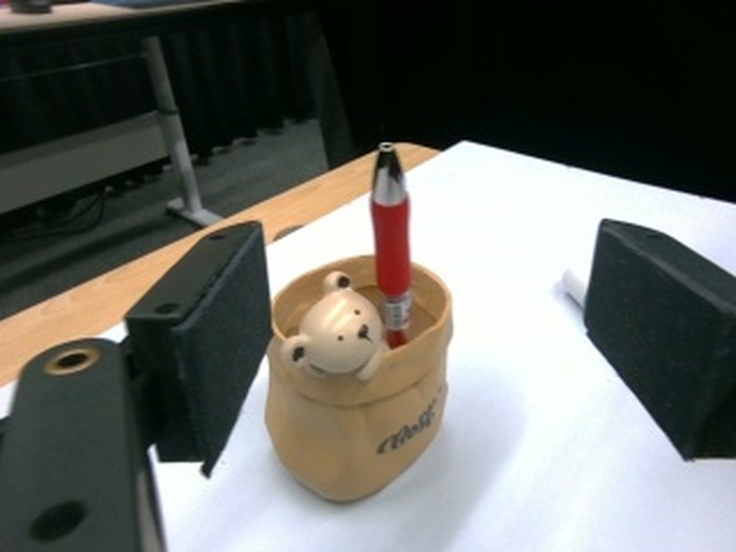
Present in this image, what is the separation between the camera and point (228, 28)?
2.18m

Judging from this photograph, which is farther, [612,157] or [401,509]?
[612,157]

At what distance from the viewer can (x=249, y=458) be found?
0.24m

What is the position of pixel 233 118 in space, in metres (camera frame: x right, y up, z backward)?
(-0.621, 0.732, -2.350)

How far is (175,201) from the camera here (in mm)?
1939

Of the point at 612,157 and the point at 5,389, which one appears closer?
the point at 5,389

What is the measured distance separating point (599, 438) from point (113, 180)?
7.170 ft

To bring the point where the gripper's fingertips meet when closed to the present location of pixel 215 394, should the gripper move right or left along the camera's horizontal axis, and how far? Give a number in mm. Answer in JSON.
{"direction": "left", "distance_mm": 36}

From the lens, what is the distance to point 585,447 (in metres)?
0.23

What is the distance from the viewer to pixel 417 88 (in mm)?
1264

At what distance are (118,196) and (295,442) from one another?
214.3 centimetres

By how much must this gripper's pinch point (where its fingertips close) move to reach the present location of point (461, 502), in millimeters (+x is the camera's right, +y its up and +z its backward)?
(30, -102, -106)

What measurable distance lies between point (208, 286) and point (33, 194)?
1716mm

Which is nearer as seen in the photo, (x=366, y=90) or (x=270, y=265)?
(x=270, y=265)

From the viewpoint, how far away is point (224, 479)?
22.9 cm

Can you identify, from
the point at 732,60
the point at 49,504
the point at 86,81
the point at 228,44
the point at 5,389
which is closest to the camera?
the point at 49,504

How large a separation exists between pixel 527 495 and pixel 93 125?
2075 mm

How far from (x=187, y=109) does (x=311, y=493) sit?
2237mm

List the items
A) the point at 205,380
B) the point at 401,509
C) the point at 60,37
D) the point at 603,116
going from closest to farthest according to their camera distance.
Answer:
the point at 205,380 < the point at 401,509 < the point at 603,116 < the point at 60,37

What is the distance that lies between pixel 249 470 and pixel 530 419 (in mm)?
138

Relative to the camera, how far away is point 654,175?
2.697 ft

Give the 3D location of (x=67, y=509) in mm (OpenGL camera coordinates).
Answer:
(-30, -23, -51)

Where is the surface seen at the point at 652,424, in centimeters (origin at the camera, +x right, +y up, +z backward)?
(14.1, -7.4, -24.0)

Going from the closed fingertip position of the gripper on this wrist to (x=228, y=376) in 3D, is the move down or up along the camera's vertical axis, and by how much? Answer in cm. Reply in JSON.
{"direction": "down", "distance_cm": 2.3}

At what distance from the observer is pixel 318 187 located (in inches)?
20.85

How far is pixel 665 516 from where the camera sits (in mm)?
201

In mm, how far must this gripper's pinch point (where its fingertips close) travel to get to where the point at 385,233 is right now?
41
